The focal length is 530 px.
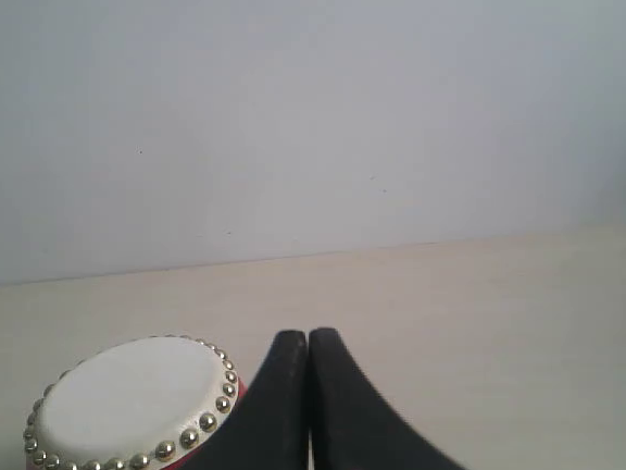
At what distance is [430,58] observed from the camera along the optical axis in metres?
0.626

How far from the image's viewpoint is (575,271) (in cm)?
62.4

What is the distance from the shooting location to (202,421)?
29.5 centimetres

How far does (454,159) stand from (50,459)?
0.552 metres

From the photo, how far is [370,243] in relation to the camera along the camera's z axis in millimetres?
727

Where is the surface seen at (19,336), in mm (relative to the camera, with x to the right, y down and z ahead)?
(-323, 111, 588)

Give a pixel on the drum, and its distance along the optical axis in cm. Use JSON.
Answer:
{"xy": [132, 411], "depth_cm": 29.7}

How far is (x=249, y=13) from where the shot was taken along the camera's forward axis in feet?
1.952

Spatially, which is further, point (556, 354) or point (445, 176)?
point (445, 176)

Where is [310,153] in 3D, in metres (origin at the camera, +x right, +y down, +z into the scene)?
(-0.003, -0.102, 0.669)

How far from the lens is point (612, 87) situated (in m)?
0.650

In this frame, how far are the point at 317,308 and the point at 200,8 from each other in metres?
0.358

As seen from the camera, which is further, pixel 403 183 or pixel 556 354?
pixel 403 183

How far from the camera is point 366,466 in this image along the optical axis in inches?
2.70

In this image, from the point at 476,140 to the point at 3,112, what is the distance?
57.4 cm

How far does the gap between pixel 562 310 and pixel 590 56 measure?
0.996 feet

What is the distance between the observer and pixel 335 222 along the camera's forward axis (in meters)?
0.712
